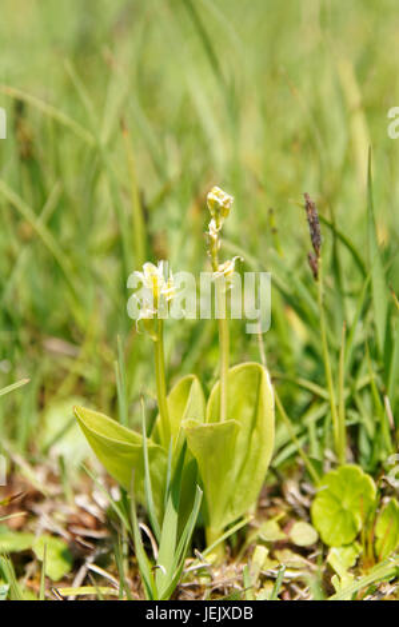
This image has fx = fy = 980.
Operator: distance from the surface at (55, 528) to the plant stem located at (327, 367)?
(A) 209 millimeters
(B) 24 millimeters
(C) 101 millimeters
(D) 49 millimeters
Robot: C
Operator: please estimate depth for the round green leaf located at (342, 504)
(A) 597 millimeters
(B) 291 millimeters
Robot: B
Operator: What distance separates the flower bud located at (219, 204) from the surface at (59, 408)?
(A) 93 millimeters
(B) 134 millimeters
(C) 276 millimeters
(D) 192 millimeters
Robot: B
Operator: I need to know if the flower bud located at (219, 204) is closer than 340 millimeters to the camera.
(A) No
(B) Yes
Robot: B
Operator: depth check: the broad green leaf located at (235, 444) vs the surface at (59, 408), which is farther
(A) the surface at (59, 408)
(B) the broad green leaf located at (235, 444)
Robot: A
